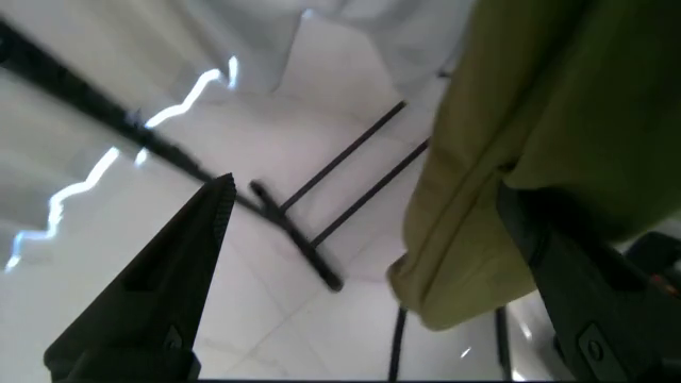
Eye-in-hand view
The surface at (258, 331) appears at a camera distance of 35.8 inches.
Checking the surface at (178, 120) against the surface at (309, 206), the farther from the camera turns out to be the surface at (178, 120).
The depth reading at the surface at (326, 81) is 45.0 inches.
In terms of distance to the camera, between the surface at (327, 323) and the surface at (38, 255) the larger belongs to the surface at (38, 255).
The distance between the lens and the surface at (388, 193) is 37.9 inches.
